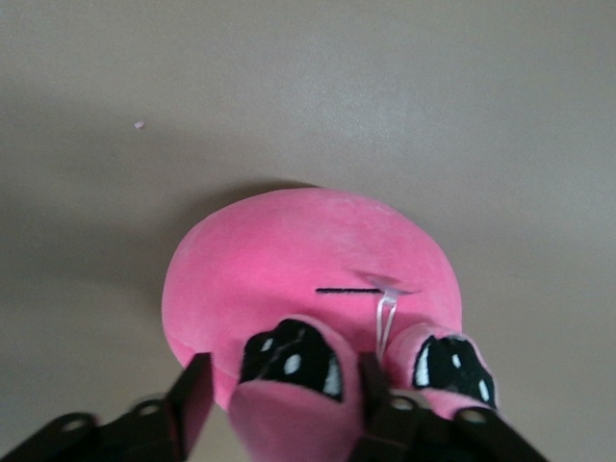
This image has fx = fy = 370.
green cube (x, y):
Green cube not found.
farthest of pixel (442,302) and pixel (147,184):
Pixel (147,184).
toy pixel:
(298,269)
